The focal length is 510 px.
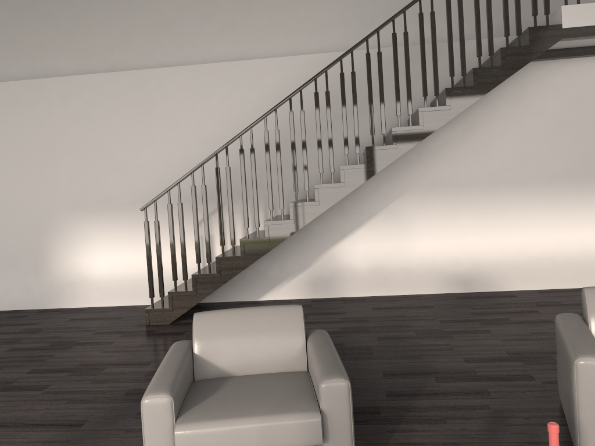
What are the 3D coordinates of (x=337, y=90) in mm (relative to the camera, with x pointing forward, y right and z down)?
(6263, 484, -1373)

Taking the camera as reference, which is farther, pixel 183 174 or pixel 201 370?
pixel 183 174

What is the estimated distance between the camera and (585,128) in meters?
5.98

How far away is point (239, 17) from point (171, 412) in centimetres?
622

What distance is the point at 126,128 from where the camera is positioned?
21.5 ft

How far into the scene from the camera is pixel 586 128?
19.6 ft

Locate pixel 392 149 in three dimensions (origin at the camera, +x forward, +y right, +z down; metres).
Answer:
(5.25, 0.97, -0.55)

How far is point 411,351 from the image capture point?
4.21 meters

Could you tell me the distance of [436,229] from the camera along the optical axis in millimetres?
6207

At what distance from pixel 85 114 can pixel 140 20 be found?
1816 millimetres

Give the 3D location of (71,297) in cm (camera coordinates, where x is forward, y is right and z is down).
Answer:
(673, -296, 123)

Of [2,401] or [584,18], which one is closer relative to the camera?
[2,401]

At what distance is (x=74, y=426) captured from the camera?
10.5 ft

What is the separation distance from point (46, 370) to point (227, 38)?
4979mm

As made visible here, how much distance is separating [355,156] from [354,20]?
219 cm

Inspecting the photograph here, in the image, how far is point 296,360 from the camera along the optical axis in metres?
2.90

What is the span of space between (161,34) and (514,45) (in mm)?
4787

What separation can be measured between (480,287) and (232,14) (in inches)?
197

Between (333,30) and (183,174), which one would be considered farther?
(333,30)

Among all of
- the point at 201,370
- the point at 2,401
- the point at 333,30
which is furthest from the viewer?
the point at 333,30

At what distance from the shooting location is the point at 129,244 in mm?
6620

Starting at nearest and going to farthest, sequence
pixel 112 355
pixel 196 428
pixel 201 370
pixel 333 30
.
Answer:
pixel 196 428
pixel 201 370
pixel 112 355
pixel 333 30

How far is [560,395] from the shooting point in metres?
2.99
